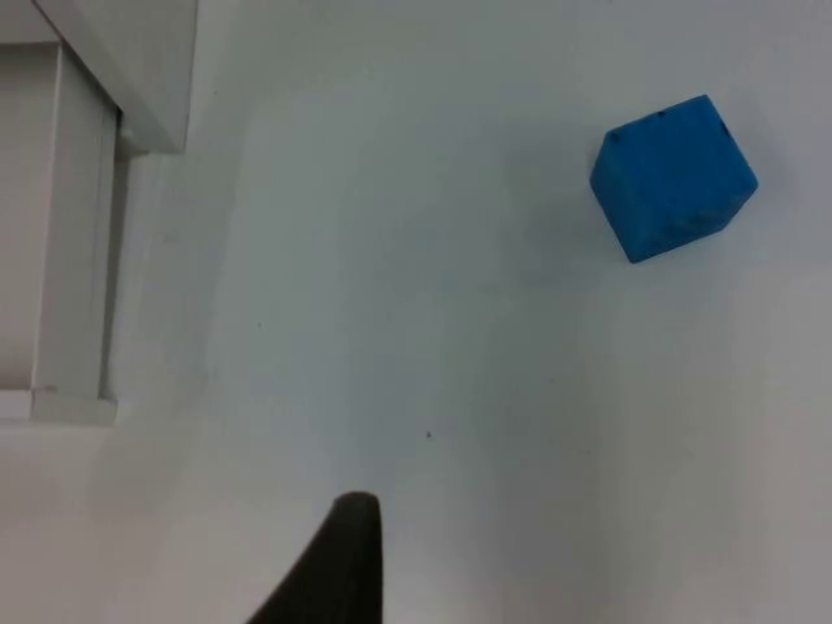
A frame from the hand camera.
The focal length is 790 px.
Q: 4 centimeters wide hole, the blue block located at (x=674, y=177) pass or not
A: no
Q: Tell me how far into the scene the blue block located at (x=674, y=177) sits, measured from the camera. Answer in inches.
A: approximately 13.6 inches
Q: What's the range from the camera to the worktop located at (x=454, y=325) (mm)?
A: approximately 387 millimeters
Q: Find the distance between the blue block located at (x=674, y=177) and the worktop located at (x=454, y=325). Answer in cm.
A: approximately 12.0 centimeters
